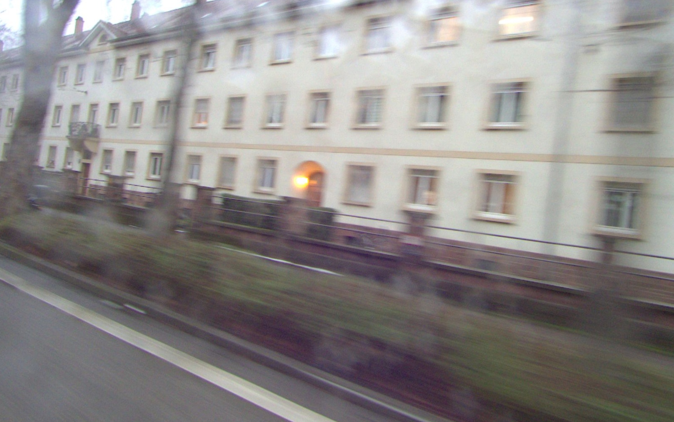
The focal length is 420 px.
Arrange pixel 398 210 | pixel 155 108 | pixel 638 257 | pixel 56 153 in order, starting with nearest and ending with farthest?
pixel 638 257
pixel 398 210
pixel 155 108
pixel 56 153

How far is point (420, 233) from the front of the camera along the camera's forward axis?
8.69 metres

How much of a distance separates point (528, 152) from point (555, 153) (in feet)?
2.63

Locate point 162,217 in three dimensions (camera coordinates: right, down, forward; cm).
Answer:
(-274, 9, 671)

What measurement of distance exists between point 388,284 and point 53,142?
33.7 m

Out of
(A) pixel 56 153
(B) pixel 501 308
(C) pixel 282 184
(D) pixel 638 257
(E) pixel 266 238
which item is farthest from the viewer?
(A) pixel 56 153

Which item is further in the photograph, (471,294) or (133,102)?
(133,102)

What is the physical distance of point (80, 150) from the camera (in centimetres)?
3030

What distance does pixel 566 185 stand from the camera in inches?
491

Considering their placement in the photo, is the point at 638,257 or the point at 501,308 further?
the point at 501,308

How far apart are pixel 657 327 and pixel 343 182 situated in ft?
40.6

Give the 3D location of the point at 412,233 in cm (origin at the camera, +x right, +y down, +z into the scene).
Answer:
(162, 46, 880)

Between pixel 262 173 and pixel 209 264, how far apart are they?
49.3 ft

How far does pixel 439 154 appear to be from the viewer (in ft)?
49.0

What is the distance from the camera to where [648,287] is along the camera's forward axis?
1096 cm

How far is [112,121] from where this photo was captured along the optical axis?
1138 inches

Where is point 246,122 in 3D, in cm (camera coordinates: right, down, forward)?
(-446, -425, 2097)

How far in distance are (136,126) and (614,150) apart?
26.0 m

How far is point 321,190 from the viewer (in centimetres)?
1884

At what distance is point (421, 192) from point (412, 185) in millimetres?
497

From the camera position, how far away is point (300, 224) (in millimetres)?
10835

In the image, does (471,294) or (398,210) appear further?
(398,210)

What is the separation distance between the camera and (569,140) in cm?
1252
